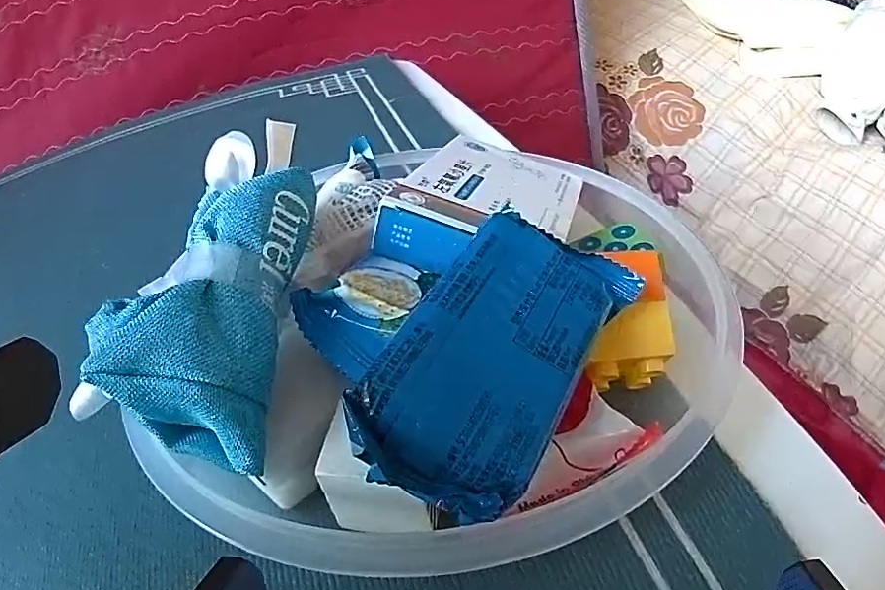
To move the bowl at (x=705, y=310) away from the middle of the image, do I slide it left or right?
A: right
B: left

A

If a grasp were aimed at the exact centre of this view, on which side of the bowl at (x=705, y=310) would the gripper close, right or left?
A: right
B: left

B

